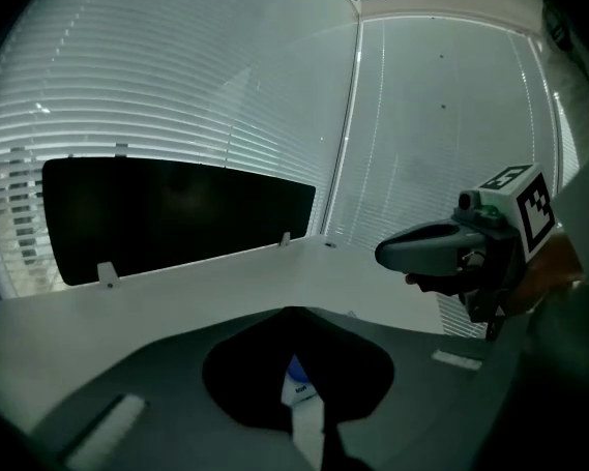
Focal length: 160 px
**Who's closer to the camera, the point at (326,112) or the point at (375,184)?**
The point at (326,112)

**Which is closer to where the photo was taken from, the point at (410,136) or the point at (416,232)?**
The point at (416,232)

**Check whether the distance from the camera to the black panel at (171,219) is below 19 inches. Answer yes or no. Write 'unknown' for anything that's not in the picture.**
Yes

